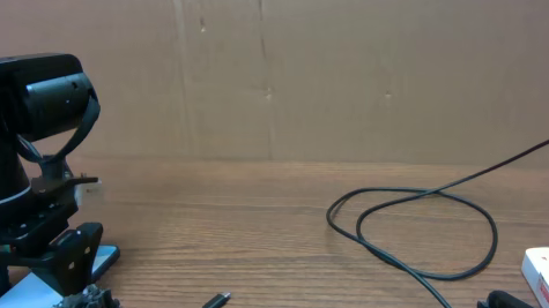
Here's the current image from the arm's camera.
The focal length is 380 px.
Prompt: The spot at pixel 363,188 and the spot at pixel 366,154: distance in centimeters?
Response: About 10 cm.

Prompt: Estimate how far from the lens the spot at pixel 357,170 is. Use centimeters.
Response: 60 cm.

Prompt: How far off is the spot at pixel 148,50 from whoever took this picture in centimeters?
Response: I'd estimate 64 cm.

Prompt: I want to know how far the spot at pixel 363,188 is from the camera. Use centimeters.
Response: 53 cm or so.

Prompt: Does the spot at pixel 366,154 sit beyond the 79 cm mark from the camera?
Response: no

